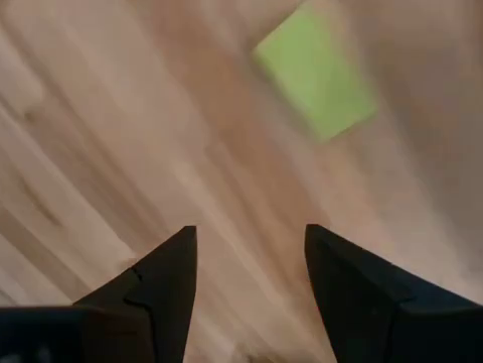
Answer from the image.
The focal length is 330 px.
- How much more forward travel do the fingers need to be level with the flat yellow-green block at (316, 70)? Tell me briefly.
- The axial distance from the jaws to the flat yellow-green block at (316, 70) is 7.3 cm.
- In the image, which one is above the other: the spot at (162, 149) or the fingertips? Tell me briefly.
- The spot at (162, 149) appears above the fingertips in the image.
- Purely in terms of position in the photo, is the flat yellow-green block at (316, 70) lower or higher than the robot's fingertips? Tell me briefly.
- In the photo, the flat yellow-green block at (316, 70) appears higher than the robot's fingertips.
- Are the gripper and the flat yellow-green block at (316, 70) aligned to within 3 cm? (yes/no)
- no
